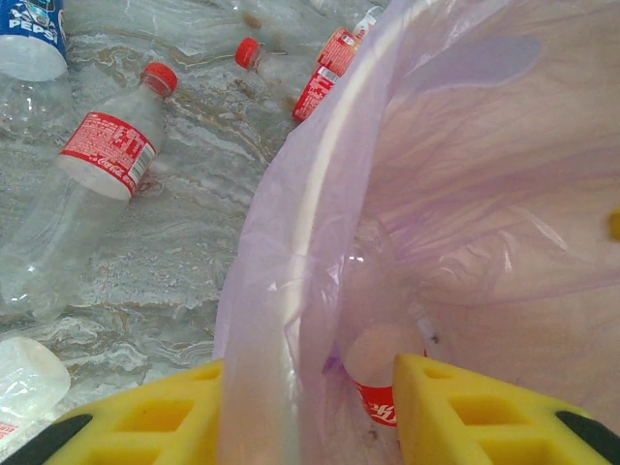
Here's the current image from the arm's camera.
1. Which object, the pink bag at (466, 193) or the marbled table at (193, 261), has more distance to the camera?
marbled table
2. Camera distance of the blue-labelled Pepsi bottle at (29, 38), in centimetres?
31.2
3. For the spot at pixel (568, 263) and the spot at pixel (142, 285), whose distance to the camera is larger?
spot at pixel (142, 285)
4. How far off is the spot at pixel (16, 438) from whoever took this picture, in centimetres?
26.9
5. Measure the marbled table at (193, 261) to the spot at pixel (433, 143), straight line. Answer in centimetres.
23.9
